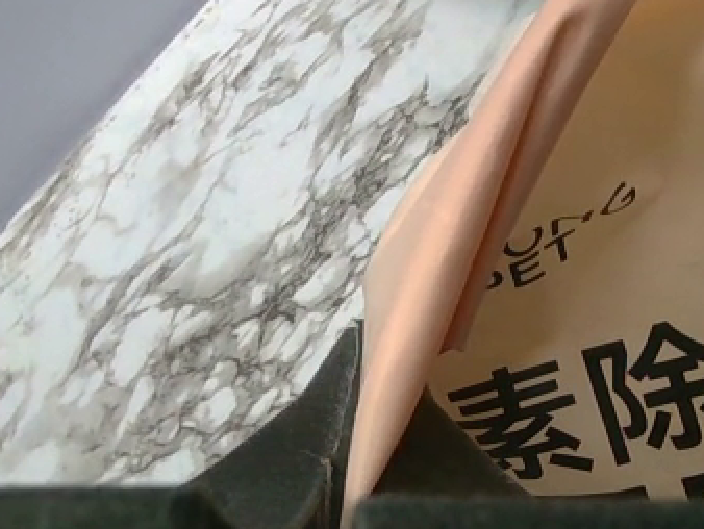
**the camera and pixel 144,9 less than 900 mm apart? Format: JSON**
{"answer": true}

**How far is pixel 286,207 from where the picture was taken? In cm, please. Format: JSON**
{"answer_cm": 51.7}

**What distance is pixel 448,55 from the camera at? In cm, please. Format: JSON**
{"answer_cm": 49.4}

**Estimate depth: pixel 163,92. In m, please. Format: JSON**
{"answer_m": 0.671}

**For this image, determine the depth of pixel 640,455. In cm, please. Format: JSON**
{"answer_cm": 15.3}

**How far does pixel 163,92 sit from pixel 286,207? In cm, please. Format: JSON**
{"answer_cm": 21.6}

